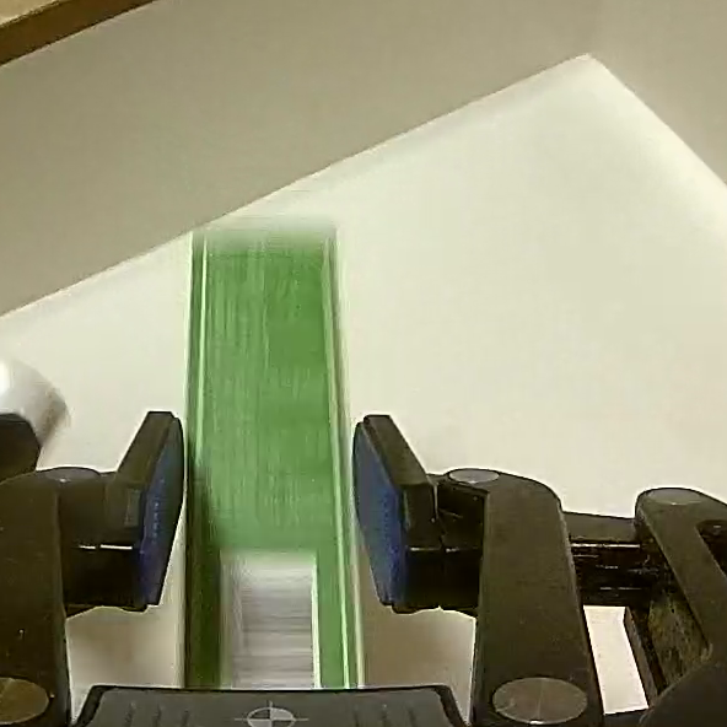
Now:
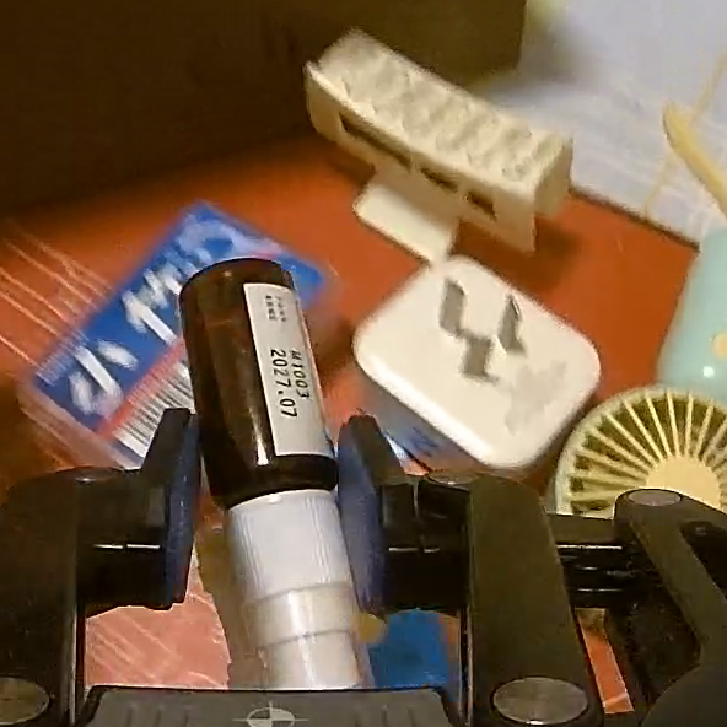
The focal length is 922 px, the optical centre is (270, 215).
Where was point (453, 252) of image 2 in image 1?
out of view
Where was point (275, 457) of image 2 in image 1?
moved
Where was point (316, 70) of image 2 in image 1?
out of view
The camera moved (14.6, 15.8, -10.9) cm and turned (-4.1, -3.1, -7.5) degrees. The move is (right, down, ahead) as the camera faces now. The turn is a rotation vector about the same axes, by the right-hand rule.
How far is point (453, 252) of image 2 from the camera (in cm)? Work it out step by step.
Match in image 1: out of view, so can't triangulate
Estimated depth: about 29.0 cm
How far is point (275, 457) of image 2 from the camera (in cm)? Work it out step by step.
Match in image 1: it moved, so can't triangulate
Estimated depth: about 13.1 cm
